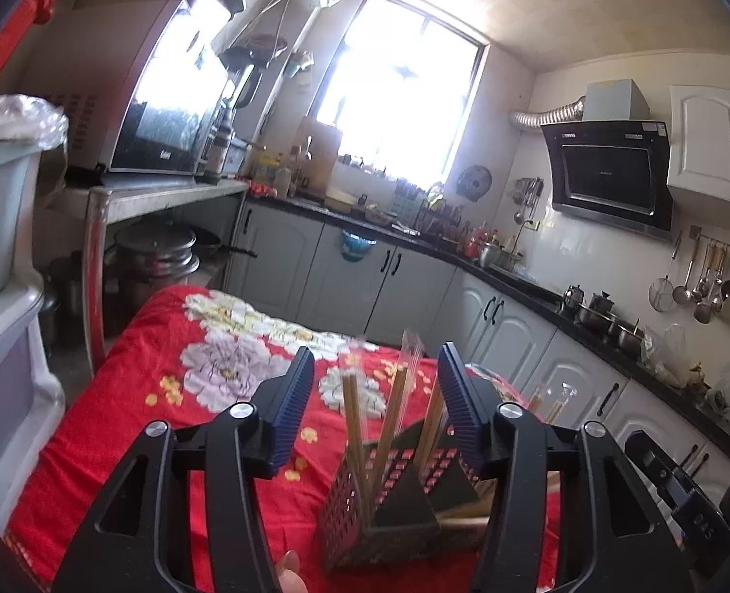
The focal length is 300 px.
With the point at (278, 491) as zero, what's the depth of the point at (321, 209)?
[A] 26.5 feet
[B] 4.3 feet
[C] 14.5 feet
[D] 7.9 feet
B
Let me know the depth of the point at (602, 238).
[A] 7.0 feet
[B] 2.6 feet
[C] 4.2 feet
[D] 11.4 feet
C
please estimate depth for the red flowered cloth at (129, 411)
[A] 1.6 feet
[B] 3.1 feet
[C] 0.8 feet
C
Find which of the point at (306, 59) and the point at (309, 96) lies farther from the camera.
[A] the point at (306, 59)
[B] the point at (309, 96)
B
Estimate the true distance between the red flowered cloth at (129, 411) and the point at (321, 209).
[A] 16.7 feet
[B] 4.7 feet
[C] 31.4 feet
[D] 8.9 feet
B
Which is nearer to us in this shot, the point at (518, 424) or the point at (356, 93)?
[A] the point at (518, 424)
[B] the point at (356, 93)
A
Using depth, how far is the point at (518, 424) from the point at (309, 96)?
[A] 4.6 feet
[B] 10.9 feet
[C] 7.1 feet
C
